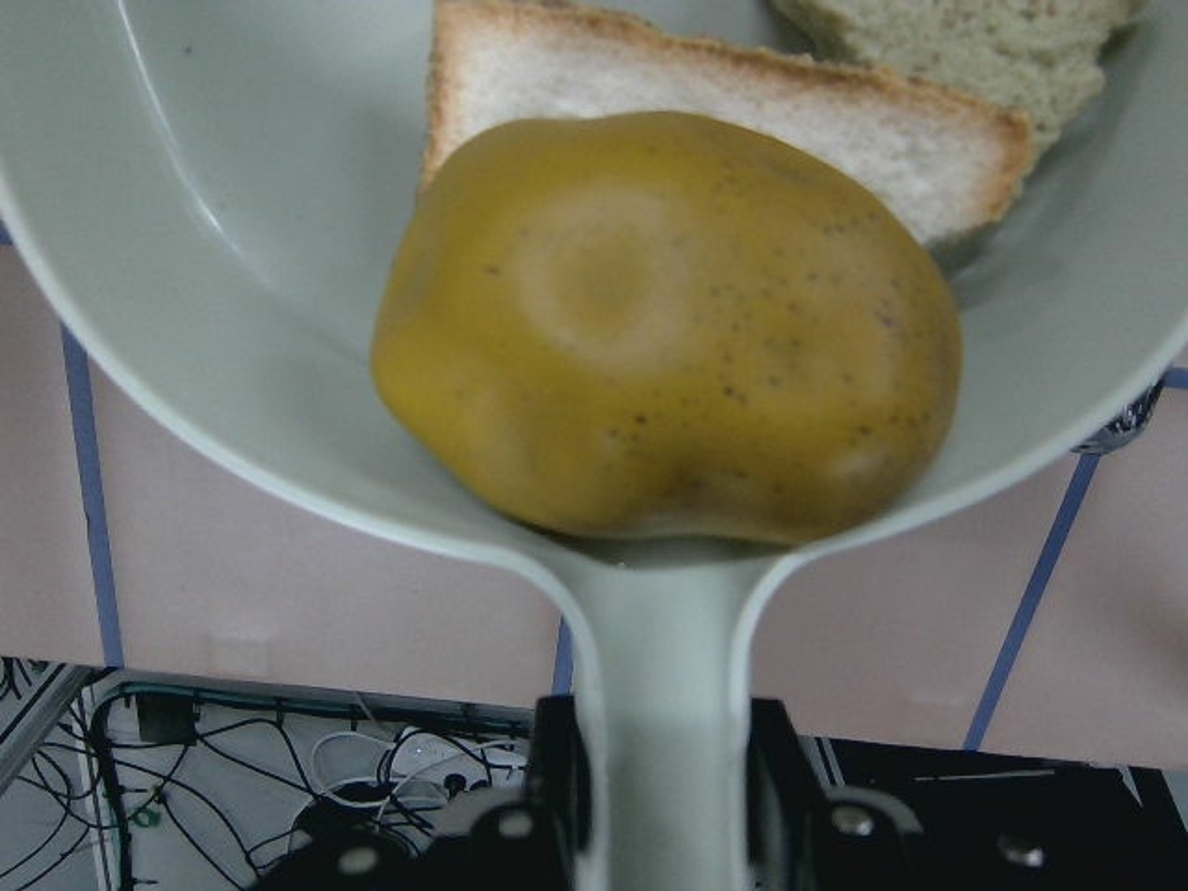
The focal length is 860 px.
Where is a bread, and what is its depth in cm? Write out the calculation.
Location: (934, 149)
Edges: (429, 83), (1031, 161)
Span in the image = √((1031 - 429)² + (161 - 83)²) = 607 px
Physical span ≈ 10.7 cm
Depth = focal length × physical span / span in the image = 860 × 10.7 / 607 = 15.2 cm
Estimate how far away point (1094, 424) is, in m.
0.136
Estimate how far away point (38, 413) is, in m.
0.396
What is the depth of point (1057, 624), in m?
0.460
